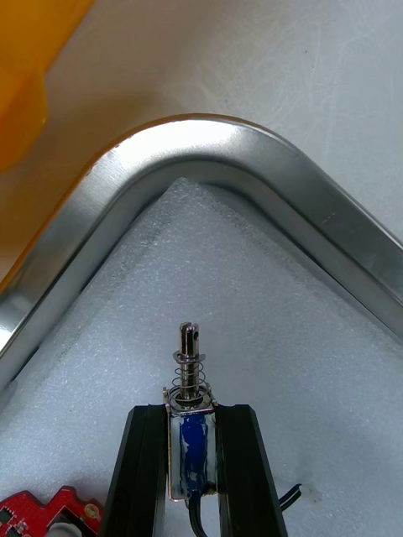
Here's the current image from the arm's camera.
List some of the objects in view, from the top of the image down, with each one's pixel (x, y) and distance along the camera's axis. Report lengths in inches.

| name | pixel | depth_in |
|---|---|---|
| orange plastic object | [33, 33] | 4.0 |
| metal tray | [256, 170] | 3.3 |
| white foam sheet | [323, 383] | 4.8 |
| red circuit board | [21, 514] | 5.3 |

